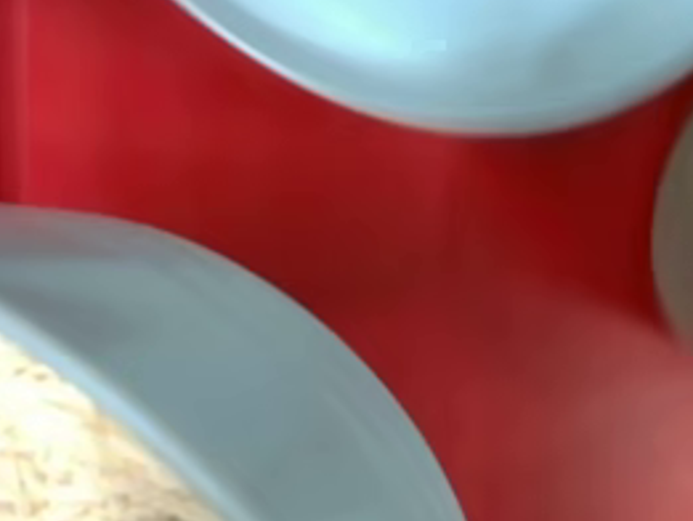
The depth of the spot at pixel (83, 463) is 102 mm.
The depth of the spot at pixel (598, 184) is 215 mm.
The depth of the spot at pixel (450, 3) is 191 mm.
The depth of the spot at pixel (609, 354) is 228 mm.
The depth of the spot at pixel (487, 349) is 219 mm.
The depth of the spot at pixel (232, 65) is 189 mm.
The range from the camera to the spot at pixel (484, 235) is 212 mm.
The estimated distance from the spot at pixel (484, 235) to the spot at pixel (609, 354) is 52 mm.
